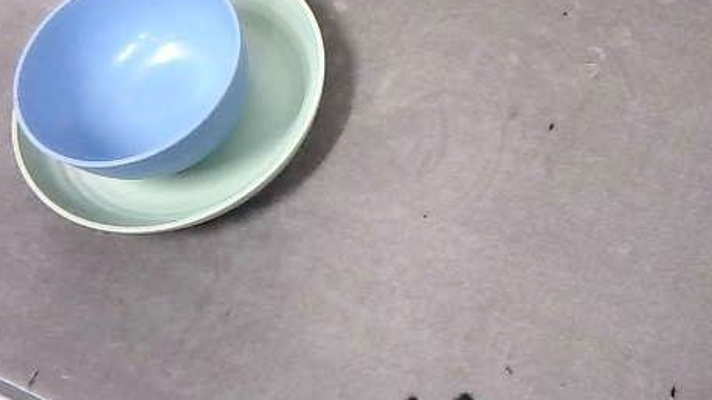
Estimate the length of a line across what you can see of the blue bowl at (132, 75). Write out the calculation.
True size ≈ 13.4 cm
Opposite edges: (16, 72), (247, 72)
Apparent size = 247 - 16 = 231 px
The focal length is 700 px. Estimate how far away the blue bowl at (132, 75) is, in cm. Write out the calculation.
Depth = focal length * true size / apparent size = 700 * 13.4 / 231 = 40.6 cm
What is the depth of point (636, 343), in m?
0.362
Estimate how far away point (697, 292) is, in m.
0.369
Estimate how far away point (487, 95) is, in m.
0.432
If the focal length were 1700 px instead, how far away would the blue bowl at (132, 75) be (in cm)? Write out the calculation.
Depth = focal length * true size / apparent size = 1700 * 13.4 / 231 = 98.6 cm
